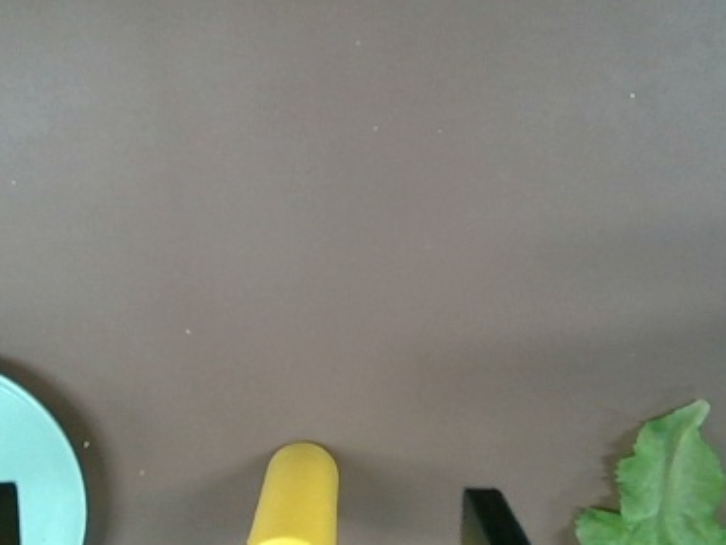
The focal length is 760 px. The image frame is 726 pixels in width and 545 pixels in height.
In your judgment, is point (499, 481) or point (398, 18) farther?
point (499, 481)

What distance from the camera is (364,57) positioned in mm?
467

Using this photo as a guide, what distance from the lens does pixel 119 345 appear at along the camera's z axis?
49.1 cm

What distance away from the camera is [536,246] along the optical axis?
488 millimetres

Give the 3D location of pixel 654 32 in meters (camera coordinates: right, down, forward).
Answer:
(0.179, -0.148, 0.470)

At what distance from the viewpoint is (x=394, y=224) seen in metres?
0.484

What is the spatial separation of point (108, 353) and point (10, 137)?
0.155m

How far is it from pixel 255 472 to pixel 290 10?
302mm

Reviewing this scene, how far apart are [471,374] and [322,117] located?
0.192 m

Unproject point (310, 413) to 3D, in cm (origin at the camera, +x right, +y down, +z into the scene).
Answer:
(-3.5, 9.2, 50.1)

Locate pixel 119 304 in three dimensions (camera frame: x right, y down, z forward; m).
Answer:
(-0.161, 0.021, 0.487)

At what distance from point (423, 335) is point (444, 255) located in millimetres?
54

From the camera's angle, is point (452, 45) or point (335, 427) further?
point (335, 427)

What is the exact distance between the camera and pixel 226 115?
47.0cm

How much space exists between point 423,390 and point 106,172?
0.250m

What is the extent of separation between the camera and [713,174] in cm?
48.4

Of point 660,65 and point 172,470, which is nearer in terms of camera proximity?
point 660,65

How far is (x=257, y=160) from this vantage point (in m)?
0.475

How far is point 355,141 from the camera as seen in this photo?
47.5cm

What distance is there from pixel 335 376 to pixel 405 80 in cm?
19.5

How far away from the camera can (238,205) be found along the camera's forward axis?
47.9 cm
